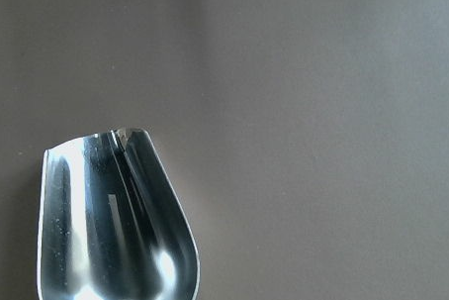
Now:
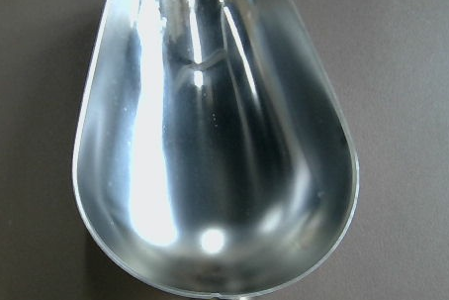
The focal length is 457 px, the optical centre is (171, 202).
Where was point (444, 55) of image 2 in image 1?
[274, 153]
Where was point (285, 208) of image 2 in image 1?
[168, 287]
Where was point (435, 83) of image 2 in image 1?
[269, 174]
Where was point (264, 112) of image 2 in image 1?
[152, 223]
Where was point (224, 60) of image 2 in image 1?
[125, 189]
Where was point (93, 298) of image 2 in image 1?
out of view
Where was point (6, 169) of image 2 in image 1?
[3, 277]
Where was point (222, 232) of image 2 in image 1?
out of view
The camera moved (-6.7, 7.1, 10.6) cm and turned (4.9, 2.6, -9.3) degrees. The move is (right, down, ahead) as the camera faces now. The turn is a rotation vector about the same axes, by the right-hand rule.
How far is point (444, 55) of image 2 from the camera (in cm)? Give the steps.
Same point in image 1: (274, 153)
Lens distortion: small
With the camera's turn undone = (274, 153) rotated by (-4.9, -2.6, 9.3) degrees = (255, 208)
Parallax in x = 255 − 444 = -189 px
Pixels from centre = 255 − 171 = 84 px
Depth = (focal length × move right − pixels from centre × move ahead) / parallax = (457 × (-6.7) − 84 × 10.6) / (-189) = (-3061.9 − 890.4) / (-189) = -3952.3 / (-189) = 20.9 cm
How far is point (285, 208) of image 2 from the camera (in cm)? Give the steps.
Same point in image 1: (168, 287)
Lens distortion: small
With the camera's turn undone = (168, 287) rotated by (-4.9, -2.6, 9.3) degrees = (130, 325)
Parallax in x = 130 − 285 = -155 px
Pixels from centre = 130 − 171 = -41 px
Depth = (focal length × move right − pixels from centre × move ahead) / parallax = (457 × (-6.7) − (-41) × 10.6) / (-155) = (-3061.9 − (-434.6)) / (-155) = -2627.3 / (-155) = 17.0 cm
